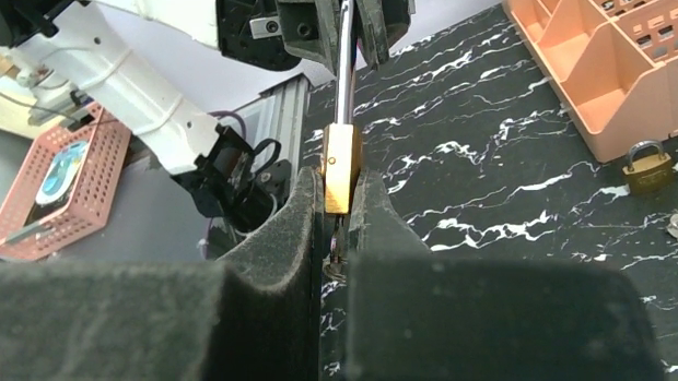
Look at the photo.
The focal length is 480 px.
[request] Ignore everything else; how wide is the brass padlock (cm)? Format: JSON
[reply] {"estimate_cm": 4}
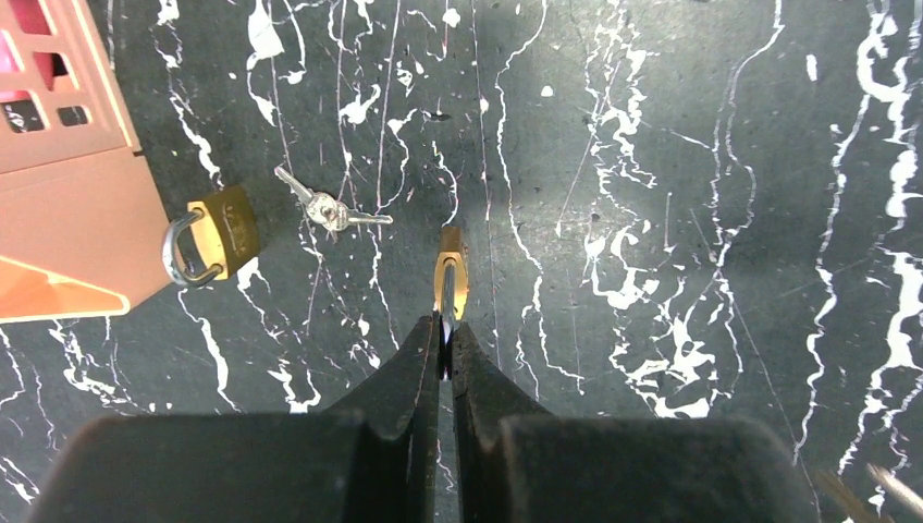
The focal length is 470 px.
[request] Ignore everything else; how wide is the padlock at (219,220) (cm)? Format: JSON
[reply] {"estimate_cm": 4}
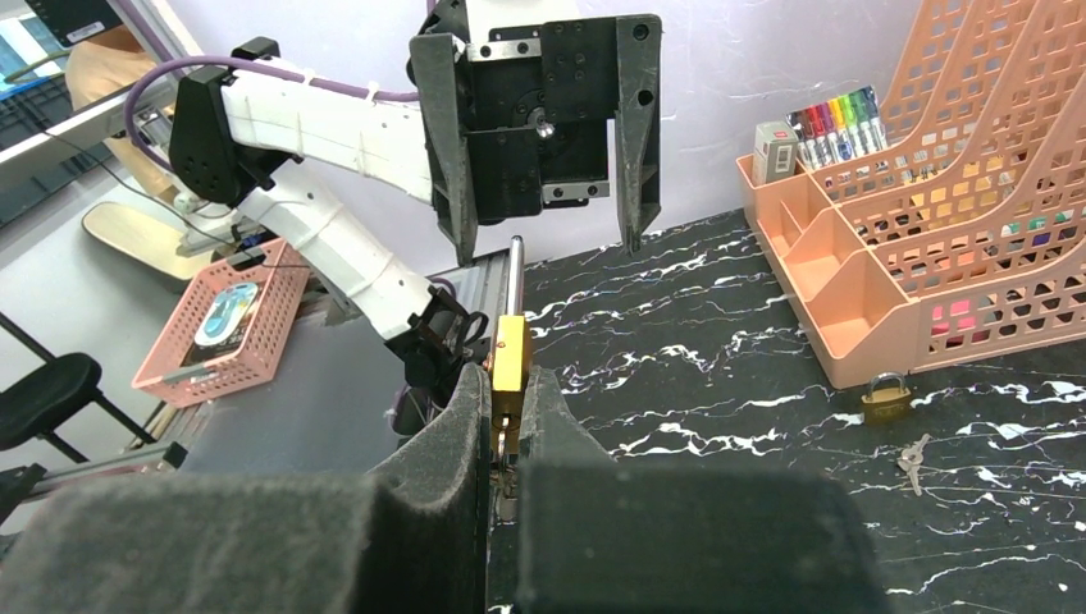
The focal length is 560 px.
[request] Ignore everything else; how wide is the small brass padlock (cm)? Format: JSON
[reply] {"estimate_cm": 4}
